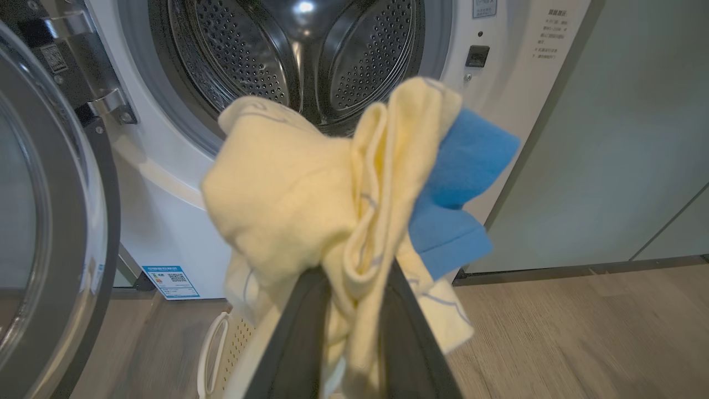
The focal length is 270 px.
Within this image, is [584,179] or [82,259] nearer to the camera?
[82,259]

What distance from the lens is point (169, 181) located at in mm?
361

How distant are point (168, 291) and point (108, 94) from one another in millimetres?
398

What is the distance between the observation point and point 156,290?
1.946 feet

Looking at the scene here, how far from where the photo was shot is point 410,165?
0.083 m

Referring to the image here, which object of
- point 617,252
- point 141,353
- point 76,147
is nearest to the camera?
point 76,147

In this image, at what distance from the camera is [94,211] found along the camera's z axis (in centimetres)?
18.3

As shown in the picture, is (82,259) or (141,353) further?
(141,353)

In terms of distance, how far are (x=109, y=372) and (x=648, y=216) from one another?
41.34 inches

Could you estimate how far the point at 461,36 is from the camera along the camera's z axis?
0.916ft

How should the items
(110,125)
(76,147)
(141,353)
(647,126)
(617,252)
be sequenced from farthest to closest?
(617,252) → (141,353) → (647,126) → (110,125) → (76,147)

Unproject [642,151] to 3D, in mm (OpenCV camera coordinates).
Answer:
(433, -65, 382)

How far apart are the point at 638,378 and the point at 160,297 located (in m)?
0.979

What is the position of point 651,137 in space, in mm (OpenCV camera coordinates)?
(429, -82, 365)

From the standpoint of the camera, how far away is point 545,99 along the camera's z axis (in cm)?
31.5

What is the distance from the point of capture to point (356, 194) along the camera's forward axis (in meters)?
0.086

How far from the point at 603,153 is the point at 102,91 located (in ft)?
2.077

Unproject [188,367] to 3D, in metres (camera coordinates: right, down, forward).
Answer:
(-0.297, 0.314, 0.477)

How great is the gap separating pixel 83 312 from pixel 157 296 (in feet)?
1.632

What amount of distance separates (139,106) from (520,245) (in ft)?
2.062

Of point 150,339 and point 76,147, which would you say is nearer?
point 76,147

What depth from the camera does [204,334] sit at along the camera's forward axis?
1.714 ft

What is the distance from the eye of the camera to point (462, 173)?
100 mm
